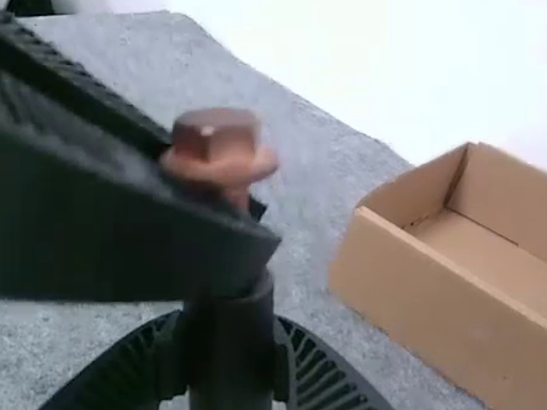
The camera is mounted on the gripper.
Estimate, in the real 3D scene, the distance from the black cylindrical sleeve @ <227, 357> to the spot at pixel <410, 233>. 33.4cm
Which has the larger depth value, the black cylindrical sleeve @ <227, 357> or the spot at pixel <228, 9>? The spot at pixel <228, 9>
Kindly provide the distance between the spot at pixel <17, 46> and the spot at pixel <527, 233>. 44.2cm
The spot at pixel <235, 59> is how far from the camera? 66.3cm
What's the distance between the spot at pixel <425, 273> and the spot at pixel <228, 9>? 48.3cm
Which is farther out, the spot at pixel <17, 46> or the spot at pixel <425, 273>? The spot at pixel <425, 273>
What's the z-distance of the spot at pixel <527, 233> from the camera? 45.3cm
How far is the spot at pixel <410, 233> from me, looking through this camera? 42.9cm
